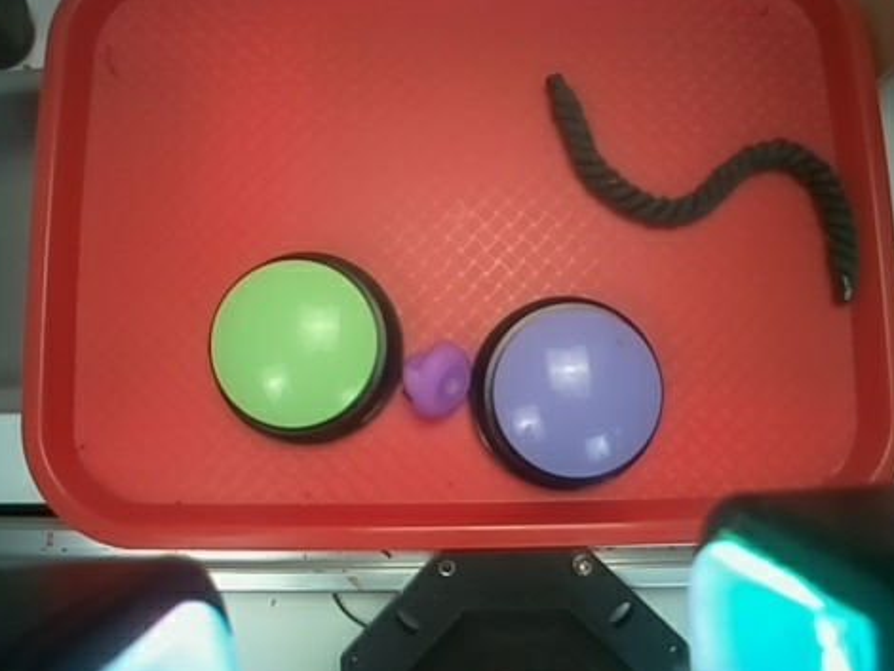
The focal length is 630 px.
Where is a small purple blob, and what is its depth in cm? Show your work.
Pixel: (434, 381)
Edge pixels: (407, 395), (470, 368)
Span in pixels = sqrt((470 - 407)**2 + (395 - 368)**2) = 69 px
Physical span ~ 3.4 cm
Distance from the camera = focal length * physical span / span in pixels = 630 * 3.4 / 69 = 31.0 cm
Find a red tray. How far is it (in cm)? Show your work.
Pixel: (459, 523)
Edge pixels: (33, 237), (893, 237)
Span in pixels = 893 - 33 = 860 px
Physical span ~ 44.6 cm
Distance from the camera = focal length * physical span / span in pixels = 630 * 44.6 / 860 = 32.7 cm
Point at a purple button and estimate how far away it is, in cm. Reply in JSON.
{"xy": [565, 388], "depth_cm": 28.4}
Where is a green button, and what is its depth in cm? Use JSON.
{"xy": [295, 345], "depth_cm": 29.2}
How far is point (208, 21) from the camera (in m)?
0.337
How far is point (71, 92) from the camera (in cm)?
33.2
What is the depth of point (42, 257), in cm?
32.2
